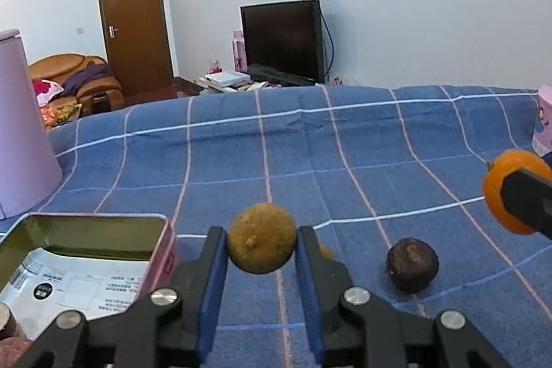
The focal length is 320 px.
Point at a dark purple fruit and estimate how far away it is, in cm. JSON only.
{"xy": [412, 264], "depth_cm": 18.1}
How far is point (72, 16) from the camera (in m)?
3.259
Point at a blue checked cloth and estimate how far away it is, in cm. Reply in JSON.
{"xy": [374, 138], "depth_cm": 37.0}
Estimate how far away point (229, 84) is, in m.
2.091
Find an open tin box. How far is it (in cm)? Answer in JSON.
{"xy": [97, 232], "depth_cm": 22.4}
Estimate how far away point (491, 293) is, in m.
0.162
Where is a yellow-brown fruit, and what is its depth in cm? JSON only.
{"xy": [262, 240], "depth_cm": 10.8}
